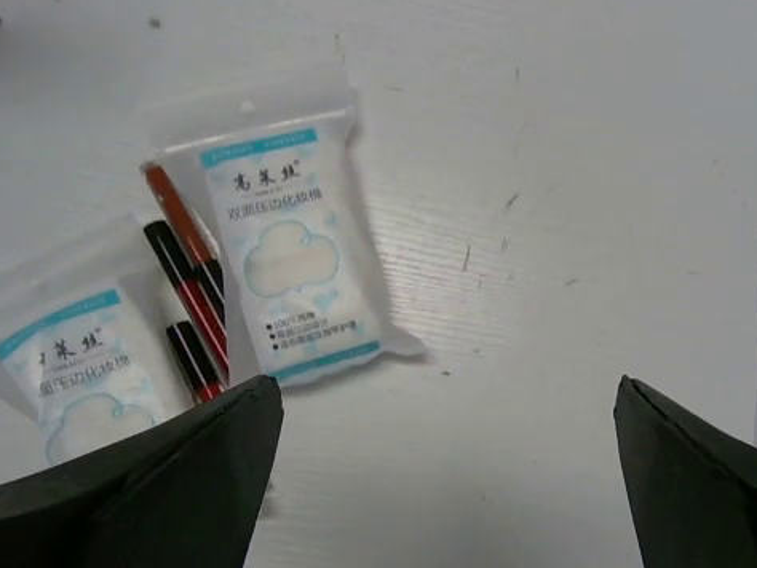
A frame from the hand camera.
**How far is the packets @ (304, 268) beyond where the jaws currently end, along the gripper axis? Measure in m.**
0.141 metres

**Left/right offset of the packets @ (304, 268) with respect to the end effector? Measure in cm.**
left by 8.1 centimetres

